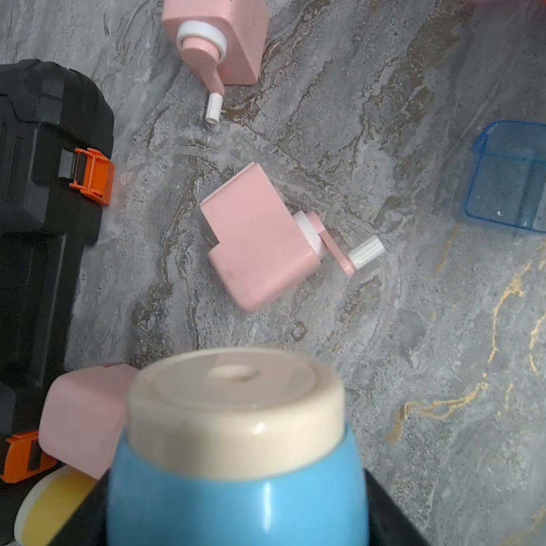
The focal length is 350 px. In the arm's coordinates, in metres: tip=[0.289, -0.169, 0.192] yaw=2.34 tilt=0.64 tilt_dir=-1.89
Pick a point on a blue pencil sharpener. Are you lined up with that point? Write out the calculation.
Blue pencil sharpener: at (236, 512)
Where the gripper would land if lowered straight down: (242, 490)
Offset right in the image ~ 0.011 m
Offset up in the image ~ 0.013 m, ignoring height (the point only appears below the landing spot because of the viewpoint)
Image right, in the arm's axes = (cos(yaw), sin(yaw)) = (cos(2.34), sin(2.34)) = (-0.696, 0.718)
Image up, in the arm's axes = (-sin(yaw), cos(yaw)) = (-0.718, -0.696)
Move = offset right * image right + offset up * image up = 0.011 * (-0.696, 0.718) + 0.013 * (-0.718, -0.696) = (-0.017, -0.001) m
Target = tip + move = (0.289, -0.169) + (-0.017, -0.001) = (0.272, -0.170) m
Distance to move = sqrt((-0.017)**2 + (-0.001)**2) = 0.017 m
Lined up (within 0.02 m)? 0.017 < 0.02, so yes
